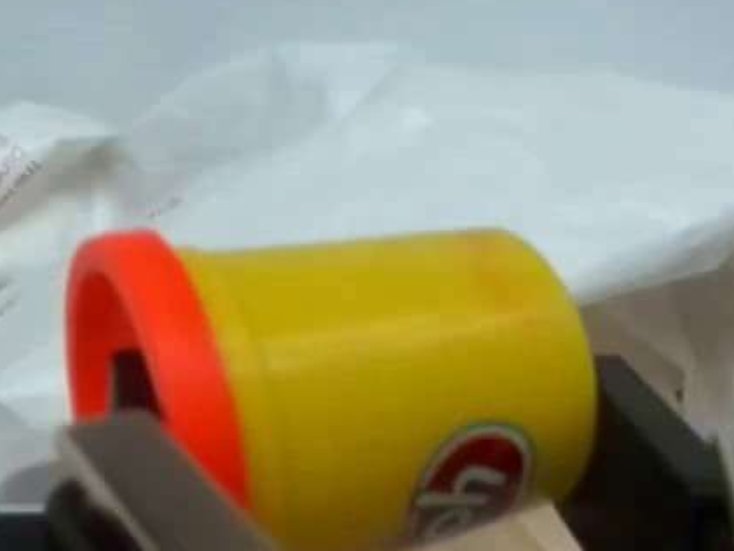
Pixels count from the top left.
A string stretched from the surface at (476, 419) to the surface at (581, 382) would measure 0.6 in.
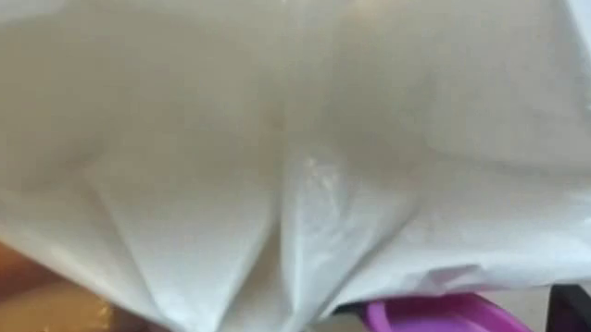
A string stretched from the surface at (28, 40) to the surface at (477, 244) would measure 4.4 in.
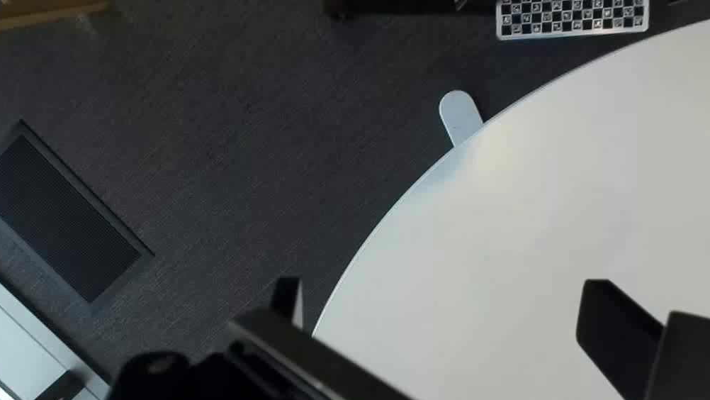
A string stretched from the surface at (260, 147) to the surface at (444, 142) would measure 18.3 in.
